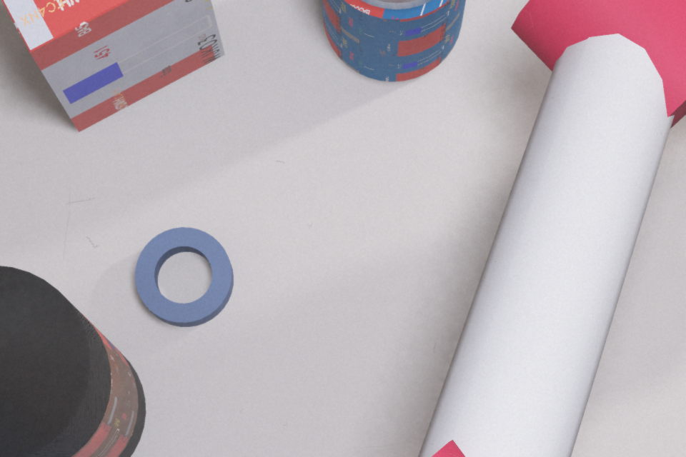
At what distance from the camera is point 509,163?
1127 millimetres

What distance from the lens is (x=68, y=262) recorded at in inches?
44.07

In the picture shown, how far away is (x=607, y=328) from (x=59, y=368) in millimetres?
234

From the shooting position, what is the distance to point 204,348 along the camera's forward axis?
3.641 ft

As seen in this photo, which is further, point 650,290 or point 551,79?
point 650,290

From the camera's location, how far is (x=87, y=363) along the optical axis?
874 millimetres

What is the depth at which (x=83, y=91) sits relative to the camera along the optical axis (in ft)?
3.494

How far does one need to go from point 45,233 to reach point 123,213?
46 millimetres

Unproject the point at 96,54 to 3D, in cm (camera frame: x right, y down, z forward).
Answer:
(-12.6, -8.9, 102.0)

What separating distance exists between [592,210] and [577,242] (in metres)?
0.018

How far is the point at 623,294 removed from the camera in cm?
111.3

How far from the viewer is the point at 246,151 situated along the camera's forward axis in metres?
1.130

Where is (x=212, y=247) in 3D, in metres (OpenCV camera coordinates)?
(-0.072, 0.010, 1.101)

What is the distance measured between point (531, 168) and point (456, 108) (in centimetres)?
27.6

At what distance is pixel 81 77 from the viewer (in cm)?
104.2

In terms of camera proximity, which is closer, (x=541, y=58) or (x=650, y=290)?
(x=541, y=58)

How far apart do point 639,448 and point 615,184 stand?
289 millimetres

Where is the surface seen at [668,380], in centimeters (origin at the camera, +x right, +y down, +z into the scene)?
(18.1, 8.5, 110.4)

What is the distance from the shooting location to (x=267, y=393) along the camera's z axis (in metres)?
1.105

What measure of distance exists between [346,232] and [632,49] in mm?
282
